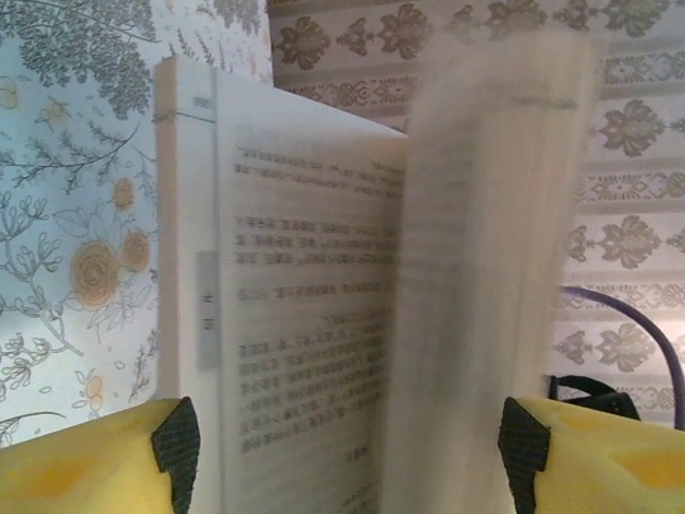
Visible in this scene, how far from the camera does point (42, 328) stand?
0.825 feet

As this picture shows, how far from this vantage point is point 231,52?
0.47m

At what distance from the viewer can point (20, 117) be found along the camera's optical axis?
23.9 cm

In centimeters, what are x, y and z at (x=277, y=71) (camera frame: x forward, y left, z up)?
(64.9, 8.6, 24.7)

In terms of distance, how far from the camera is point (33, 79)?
246 mm

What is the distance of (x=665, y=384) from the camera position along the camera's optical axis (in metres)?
0.65

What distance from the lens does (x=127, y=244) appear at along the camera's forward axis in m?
0.32

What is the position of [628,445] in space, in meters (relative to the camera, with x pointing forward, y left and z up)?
(0.071, -0.042, -0.027)

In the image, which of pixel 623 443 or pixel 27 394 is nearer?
pixel 623 443

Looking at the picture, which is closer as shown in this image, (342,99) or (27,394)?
(27,394)

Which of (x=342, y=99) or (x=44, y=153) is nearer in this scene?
(x=44, y=153)

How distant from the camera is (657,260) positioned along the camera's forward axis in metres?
0.62

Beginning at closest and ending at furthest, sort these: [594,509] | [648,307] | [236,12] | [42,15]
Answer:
[594,509]
[42,15]
[236,12]
[648,307]

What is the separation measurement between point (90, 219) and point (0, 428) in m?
0.12

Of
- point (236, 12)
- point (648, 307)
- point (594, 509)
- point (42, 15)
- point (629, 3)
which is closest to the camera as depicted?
point (594, 509)

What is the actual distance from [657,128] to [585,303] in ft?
0.77

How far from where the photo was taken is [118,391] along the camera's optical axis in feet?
1.01

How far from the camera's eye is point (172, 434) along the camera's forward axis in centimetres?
8.4

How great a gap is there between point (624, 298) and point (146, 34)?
62.0 cm

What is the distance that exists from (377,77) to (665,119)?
356mm

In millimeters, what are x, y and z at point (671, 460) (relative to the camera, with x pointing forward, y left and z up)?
(71, -47, -29)

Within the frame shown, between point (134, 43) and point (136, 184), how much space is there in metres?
0.10

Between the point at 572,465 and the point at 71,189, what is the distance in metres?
0.28
